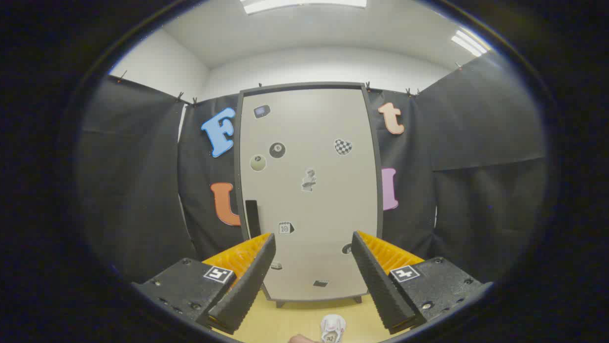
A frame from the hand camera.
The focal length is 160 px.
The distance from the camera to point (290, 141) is 417 mm.
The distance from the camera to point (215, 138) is 1003 mm.
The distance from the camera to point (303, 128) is 416 mm.
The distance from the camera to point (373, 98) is 1072 mm.
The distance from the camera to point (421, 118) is 772 mm.
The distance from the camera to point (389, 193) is 1019 mm.
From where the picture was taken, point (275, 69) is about 1399 mm away.
